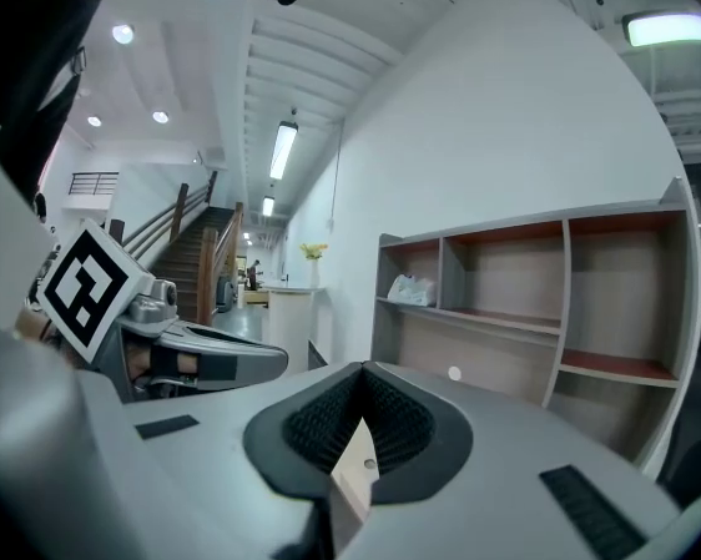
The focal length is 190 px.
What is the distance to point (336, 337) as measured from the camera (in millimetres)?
1466

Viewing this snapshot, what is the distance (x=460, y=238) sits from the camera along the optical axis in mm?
476

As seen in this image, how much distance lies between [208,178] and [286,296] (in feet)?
18.093

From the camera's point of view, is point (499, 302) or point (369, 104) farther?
point (369, 104)

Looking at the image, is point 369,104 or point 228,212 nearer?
point 369,104

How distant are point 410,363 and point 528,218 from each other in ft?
2.192

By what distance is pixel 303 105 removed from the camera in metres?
1.569

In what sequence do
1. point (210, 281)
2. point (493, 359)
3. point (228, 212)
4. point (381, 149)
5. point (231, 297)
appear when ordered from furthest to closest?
point (228, 212), point (231, 297), point (210, 281), point (381, 149), point (493, 359)

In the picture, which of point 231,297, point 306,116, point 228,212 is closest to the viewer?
point 306,116

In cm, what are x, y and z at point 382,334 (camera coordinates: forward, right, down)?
(78.5, 13.5, 23.7)

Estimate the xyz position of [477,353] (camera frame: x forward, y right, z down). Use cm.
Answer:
(48.7, 38.4, 23.1)

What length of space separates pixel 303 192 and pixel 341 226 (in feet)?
6.956

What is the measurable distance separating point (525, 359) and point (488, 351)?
112 mm

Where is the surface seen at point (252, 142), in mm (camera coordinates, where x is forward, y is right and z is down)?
(2169, -1438, -1943)

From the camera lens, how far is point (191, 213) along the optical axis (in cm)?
380.2

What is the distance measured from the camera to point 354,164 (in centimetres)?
137.9

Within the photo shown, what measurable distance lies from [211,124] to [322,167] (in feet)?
9.281

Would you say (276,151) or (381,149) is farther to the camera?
(276,151)

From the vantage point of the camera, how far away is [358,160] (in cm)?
132.3

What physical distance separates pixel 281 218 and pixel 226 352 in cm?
456.5

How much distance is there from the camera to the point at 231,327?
262.4 cm

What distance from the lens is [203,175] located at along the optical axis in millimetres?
3975

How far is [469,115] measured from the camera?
493 millimetres
